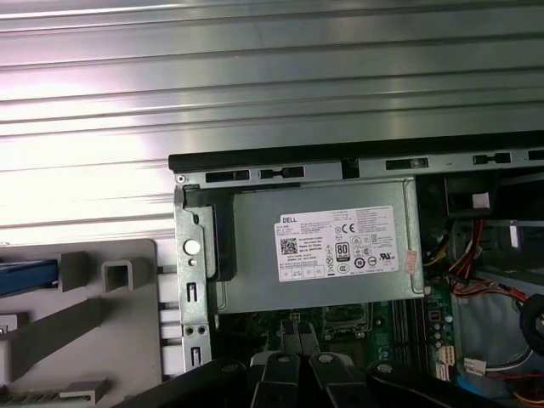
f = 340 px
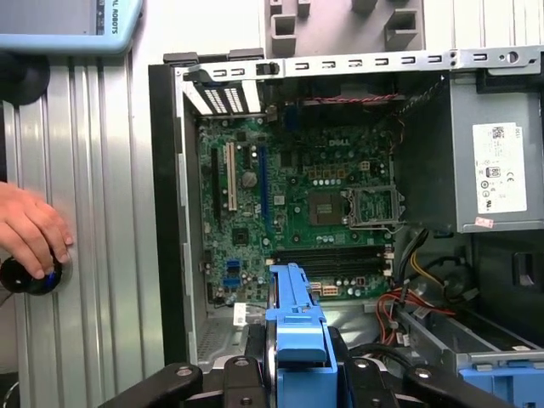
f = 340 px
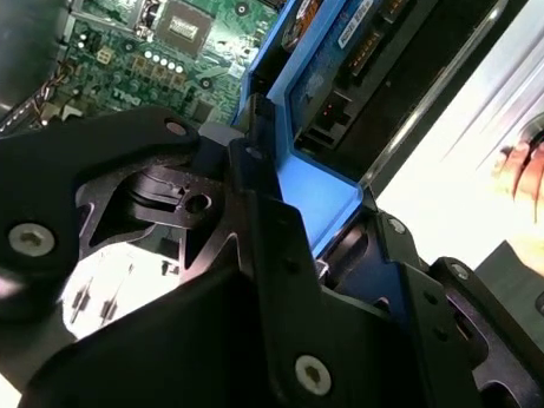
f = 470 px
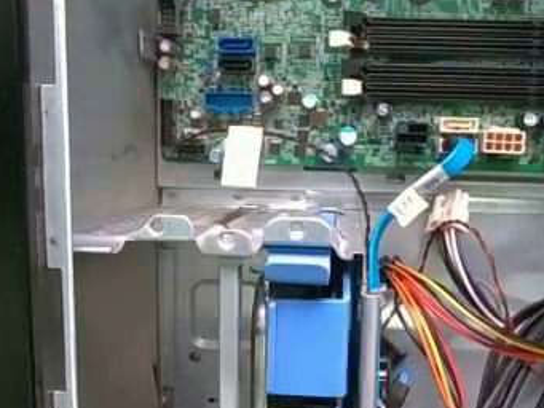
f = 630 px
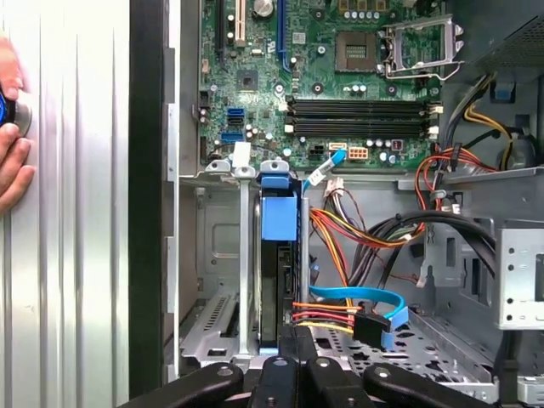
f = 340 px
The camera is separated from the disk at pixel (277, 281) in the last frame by 8.3 inches.
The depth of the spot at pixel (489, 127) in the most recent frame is 13.8 inches.
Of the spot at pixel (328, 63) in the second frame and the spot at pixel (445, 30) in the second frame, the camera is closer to the spot at pixel (328, 63) in the second frame.
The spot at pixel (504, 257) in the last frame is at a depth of 7.8 inches.
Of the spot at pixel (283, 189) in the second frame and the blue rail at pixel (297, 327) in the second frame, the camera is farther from the spot at pixel (283, 189) in the second frame.
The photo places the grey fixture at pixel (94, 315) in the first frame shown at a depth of 13.8 inches.
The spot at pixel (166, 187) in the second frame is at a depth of 11.0 inches.
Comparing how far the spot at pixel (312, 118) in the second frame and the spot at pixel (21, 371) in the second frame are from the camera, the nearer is the spot at pixel (312, 118) in the second frame.
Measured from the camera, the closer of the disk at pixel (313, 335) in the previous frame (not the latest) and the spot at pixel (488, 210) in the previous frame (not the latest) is the disk at pixel (313, 335) in the previous frame (not the latest).
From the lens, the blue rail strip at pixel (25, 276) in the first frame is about 11.3 inches away.
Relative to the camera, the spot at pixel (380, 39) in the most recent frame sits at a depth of 13.3 inches.
